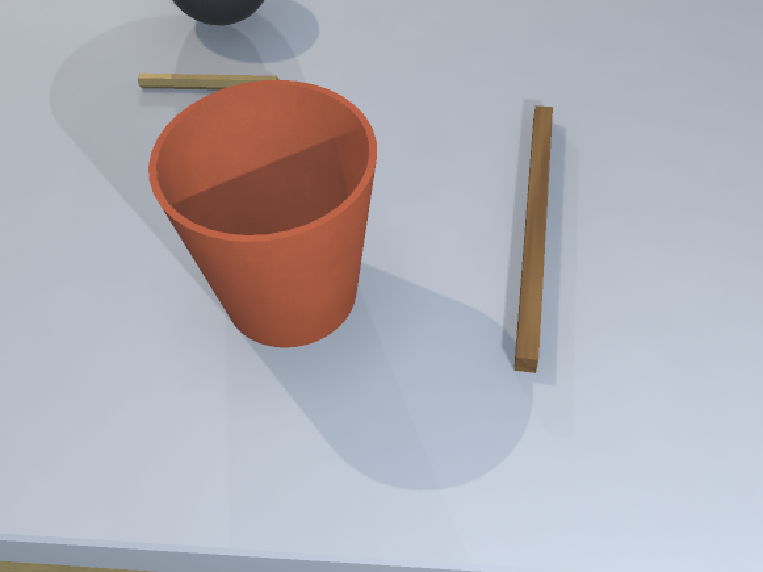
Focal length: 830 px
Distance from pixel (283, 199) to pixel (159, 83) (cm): 14.6
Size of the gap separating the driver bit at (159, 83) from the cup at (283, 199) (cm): 11.1
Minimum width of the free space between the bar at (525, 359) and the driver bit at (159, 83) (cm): 14.8
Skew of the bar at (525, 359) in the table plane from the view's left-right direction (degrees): 81
